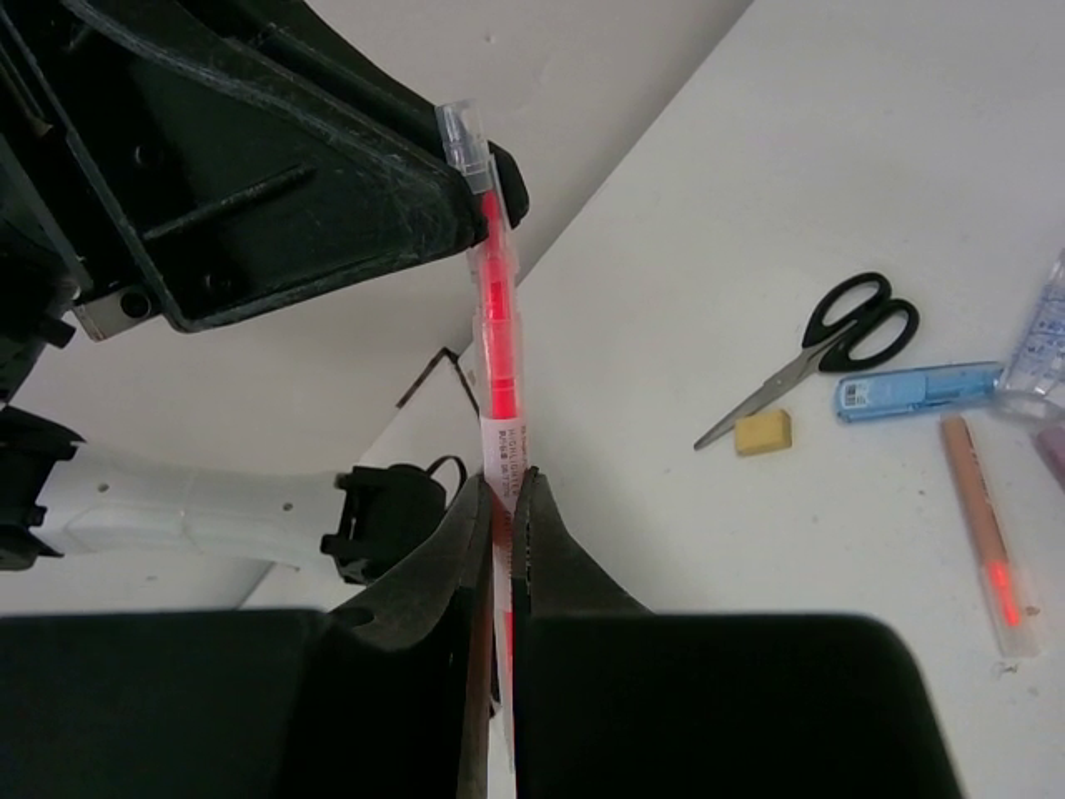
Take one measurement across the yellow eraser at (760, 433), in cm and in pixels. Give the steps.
Actual size ≈ 3.3 cm
Edges: (737, 438), (790, 427)
Apparent size = √((790 - 737)² + (438 - 427)²) = 54 px
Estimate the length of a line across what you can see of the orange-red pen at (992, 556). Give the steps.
Actual size ≈ 11.2 cm
Edges: (953, 417), (1020, 654)
Apparent size = √((1020 - 953)² + (654 - 417)²) = 246 px
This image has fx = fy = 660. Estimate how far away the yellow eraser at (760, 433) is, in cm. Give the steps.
Depth = focal length · actual size / apparent size = 660 · 3.3 / 54 = 40.3 cm
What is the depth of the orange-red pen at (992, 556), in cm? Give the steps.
Depth = focal length · actual size / apparent size = 660 · 11.2 / 246 = 30.0 cm
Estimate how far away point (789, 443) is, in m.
0.392
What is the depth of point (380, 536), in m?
0.437
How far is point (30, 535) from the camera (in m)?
0.412
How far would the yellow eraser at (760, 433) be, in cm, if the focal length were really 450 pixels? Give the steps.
Depth = focal length · actual size / apparent size = 450 · 3.3 / 54 = 27.5 cm
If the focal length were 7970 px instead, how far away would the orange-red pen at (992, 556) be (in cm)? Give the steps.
Depth = focal length · actual size / apparent size = 7970 · 11.2 / 246 = 362.9 cm
